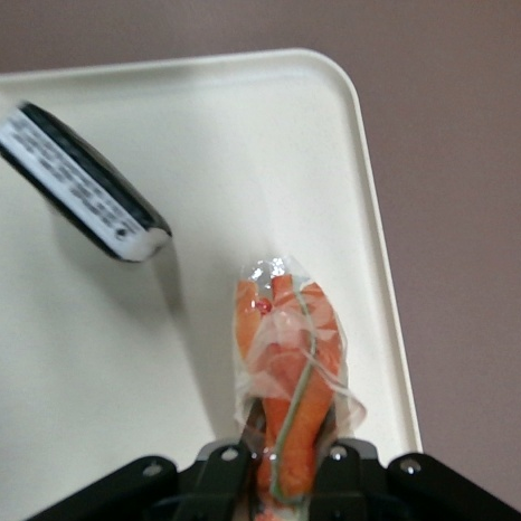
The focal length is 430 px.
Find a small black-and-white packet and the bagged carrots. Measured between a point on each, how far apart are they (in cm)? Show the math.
Small black-and-white packet: at (79, 185), depth ≈ 18.4 cm
Bagged carrots: at (292, 369), depth ≈ 14.2 cm
Difference across the image ≈ 11.7 cm
Depth difference = 18.4 − 14.2 = 4.2 cm
Distance = √(difference across the image² + depth difference²) = √(11.7² + 4.2²) = 12.4 cm
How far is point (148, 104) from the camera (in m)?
0.240
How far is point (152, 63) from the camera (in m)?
0.236
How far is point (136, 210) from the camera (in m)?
0.190
